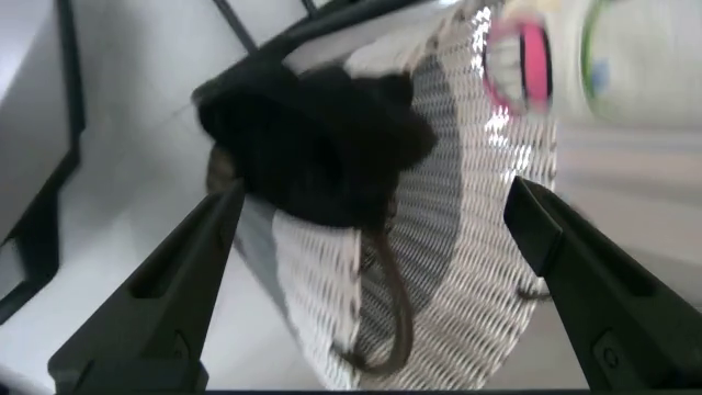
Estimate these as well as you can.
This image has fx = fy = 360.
> Which of the point at <509, 138> and the point at <123, 259> is at the front, depth-wise?
The point at <509, 138>
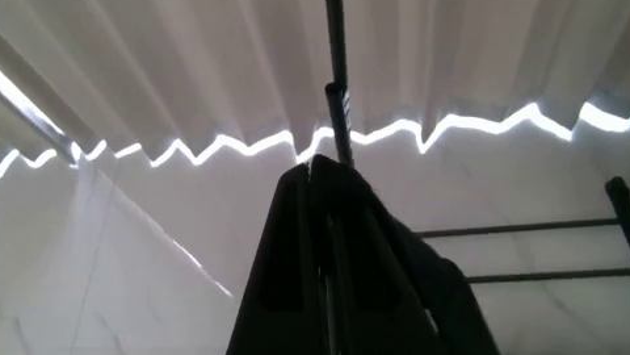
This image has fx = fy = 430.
> Which of the point at <340, 8> and the point at <67, 143> is at the front, depth-wise?
The point at <340, 8>
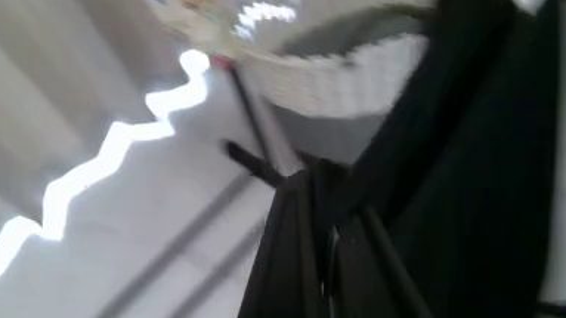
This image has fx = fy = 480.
> Which of the point at <290, 79> and the point at <65, 93> is at the front, depth-wise?
The point at <290, 79>
